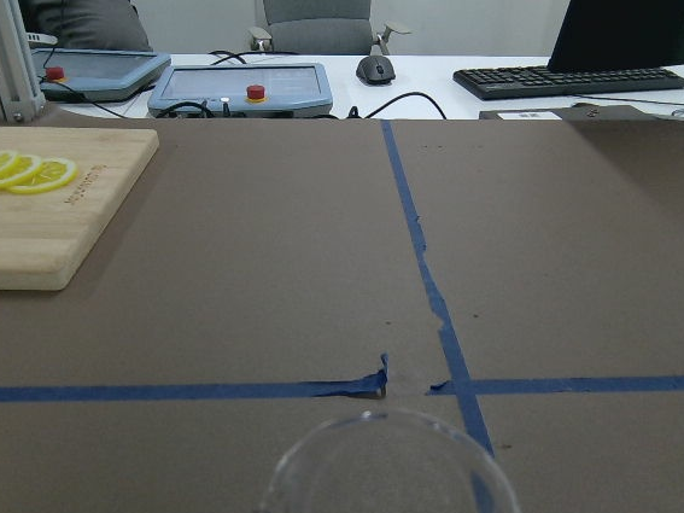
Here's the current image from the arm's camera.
Please report the distance between the lens and the spot at pixel (140, 310). Report lengths in millimetres.
Answer:
342
Looking at this photo, is the spot at pixel (54, 388) or the spot at pixel (637, 40) farther from where the picture was taken?
Answer:
spot at pixel (637, 40)
Looking at this photo, is the spot at pixel (70, 245) farther from the camera than the spot at pixel (134, 216)?
Answer:
No
